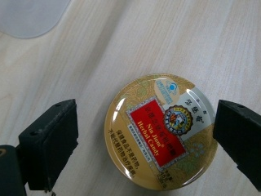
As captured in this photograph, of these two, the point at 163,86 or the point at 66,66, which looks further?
the point at 66,66

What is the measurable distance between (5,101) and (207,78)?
6.12 inches

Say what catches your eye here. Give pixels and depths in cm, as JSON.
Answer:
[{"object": "box", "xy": [14, 16], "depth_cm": 14.2}]

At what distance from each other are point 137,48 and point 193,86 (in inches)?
2.16

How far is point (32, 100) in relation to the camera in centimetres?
13.2

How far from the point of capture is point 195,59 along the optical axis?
14.1 centimetres

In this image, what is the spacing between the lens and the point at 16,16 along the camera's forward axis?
0.465 feet

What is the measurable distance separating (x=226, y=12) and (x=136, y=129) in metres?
0.126

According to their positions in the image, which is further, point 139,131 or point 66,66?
point 66,66

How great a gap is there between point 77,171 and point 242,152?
0.339ft

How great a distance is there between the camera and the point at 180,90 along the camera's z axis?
0.369 ft

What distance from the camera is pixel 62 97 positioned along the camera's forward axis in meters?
0.133

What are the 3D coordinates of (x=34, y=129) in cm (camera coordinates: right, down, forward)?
(-3.6, 1.2, 6.7)

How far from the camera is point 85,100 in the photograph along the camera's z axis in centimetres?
13.3

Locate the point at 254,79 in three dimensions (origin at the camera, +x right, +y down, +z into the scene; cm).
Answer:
(9.8, -1.5, 14.0)

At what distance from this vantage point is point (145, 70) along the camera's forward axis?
0.138m

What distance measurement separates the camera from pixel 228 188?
5.00 inches

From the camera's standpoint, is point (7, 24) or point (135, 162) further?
point (7, 24)
